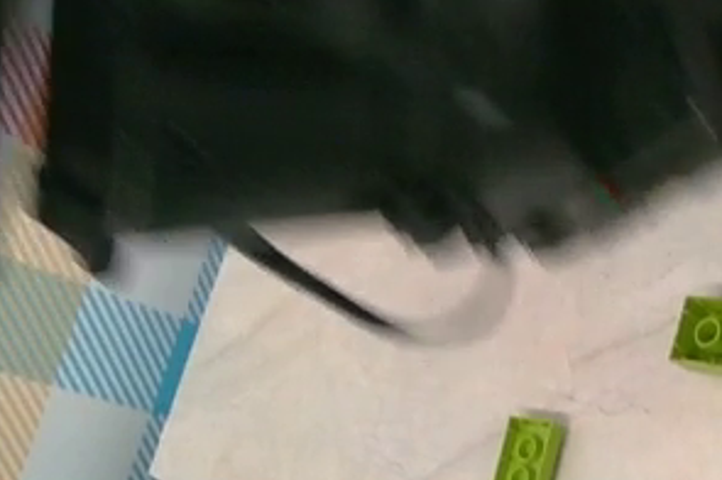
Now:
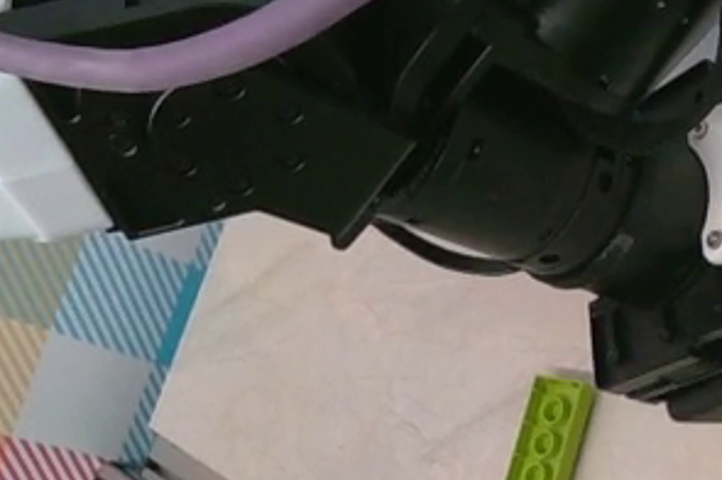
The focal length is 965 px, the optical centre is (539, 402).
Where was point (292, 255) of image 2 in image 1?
[280, 310]
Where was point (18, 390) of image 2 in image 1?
[23, 444]
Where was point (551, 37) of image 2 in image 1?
moved
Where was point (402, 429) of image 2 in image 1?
[390, 469]
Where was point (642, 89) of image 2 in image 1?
moved
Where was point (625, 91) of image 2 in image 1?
moved
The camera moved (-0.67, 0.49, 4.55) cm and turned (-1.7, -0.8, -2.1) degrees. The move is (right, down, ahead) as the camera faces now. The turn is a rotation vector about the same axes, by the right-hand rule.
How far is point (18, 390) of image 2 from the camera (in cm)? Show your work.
Same point in image 1: (23, 444)
Lens distortion: small
Corrected for the turn = (23, 444) rotated by (1.7, 0.8, 2.1) degrees = (40, 397)
Disparity in x = 40 - 18 = 22 px
Pixels from centre = 40 - 539 = -499 px
Depth = (focal length * move right - pixels from centre * move ahead) / disparity = (965 * (-0.67) - (-499) * 4.55) / 22 = (-646.55 - (-2270.45)) / 22 = 1623.9 / 22 = 73.8 cm
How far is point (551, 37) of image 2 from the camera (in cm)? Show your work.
Same point in image 1: it moved, so can't triangulate
Depth ≈ 22.0 cm
